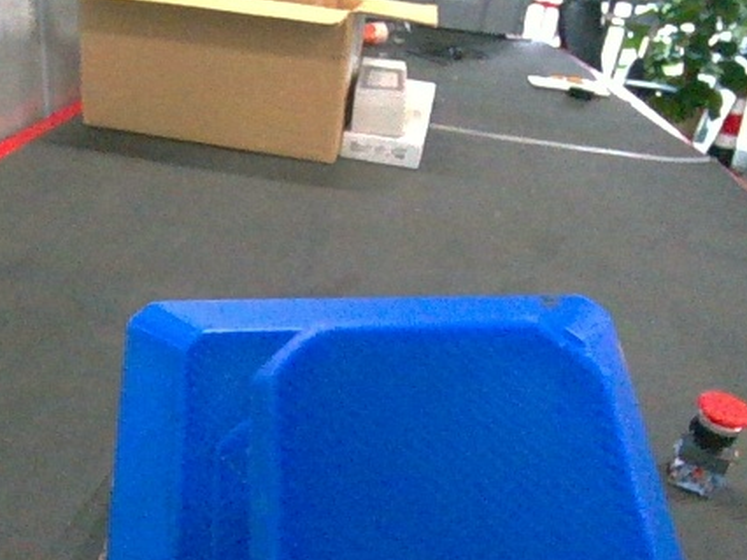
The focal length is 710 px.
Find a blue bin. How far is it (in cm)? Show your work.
Location: (400, 425)
Edge pixels: (113, 501), (663, 501)
Span in the image = 663 - 113 = 550 px
Real span ≈ 5.0 cm
Distance from the camera = focal length × real span / span in the image = 710 × 5.0 / 550 = 6.5 cm
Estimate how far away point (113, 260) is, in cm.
84.0
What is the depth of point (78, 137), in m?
1.236
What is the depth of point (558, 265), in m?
0.953
